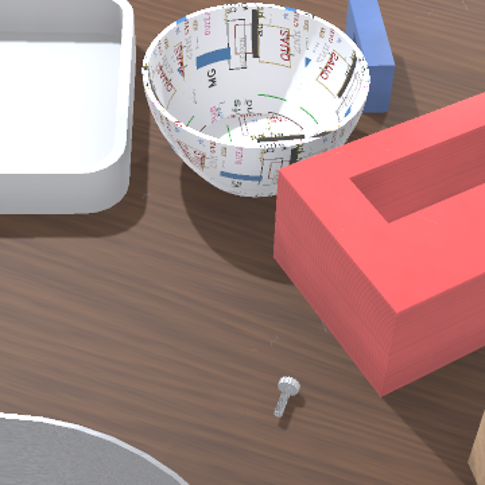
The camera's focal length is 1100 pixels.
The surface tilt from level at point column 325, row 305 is 90°.
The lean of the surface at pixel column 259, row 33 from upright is 15°.
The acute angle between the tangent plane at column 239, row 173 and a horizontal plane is 70°.
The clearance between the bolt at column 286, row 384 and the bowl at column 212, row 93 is 0.13 m.
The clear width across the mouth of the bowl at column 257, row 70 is 0.14 m.
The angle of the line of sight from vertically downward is 42°.
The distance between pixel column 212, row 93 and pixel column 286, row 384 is 0.24 m.
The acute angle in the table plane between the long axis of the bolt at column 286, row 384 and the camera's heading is 18°.
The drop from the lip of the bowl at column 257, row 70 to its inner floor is 0.07 m.
